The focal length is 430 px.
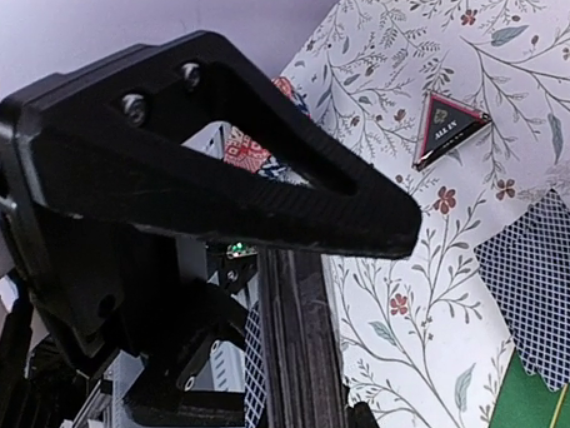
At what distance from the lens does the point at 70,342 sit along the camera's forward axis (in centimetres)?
12.5

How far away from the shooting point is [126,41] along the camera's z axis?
21.60 inches

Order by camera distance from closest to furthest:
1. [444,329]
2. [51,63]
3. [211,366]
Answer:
[444,329], [211,366], [51,63]

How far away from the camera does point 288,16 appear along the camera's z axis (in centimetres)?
56.8

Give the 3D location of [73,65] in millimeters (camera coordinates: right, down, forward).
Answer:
(-316, -214, 551)

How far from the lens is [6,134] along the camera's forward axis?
0.075 metres

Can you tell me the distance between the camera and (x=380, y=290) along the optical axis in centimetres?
29.4

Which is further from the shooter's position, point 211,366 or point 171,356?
point 211,366

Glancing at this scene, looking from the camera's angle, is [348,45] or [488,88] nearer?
[488,88]

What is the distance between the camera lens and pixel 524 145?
9.18 inches

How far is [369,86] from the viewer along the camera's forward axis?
38.8 cm

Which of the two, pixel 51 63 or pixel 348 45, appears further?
pixel 51 63

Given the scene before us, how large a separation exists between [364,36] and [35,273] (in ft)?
1.351

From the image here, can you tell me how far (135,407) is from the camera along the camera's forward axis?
0.123 m

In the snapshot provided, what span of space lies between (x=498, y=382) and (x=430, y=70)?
0.807 ft

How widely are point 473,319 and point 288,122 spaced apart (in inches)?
7.35

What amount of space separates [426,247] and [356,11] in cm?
31.9

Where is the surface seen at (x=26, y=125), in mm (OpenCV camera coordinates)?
(-52, -17, 73)

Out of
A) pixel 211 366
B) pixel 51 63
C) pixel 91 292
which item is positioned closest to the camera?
pixel 91 292

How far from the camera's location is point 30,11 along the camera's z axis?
48.1cm

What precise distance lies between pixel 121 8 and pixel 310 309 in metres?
0.571

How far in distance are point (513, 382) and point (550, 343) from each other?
0.030m

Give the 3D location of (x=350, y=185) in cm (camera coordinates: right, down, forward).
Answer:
(1.5, -0.6, 9.6)
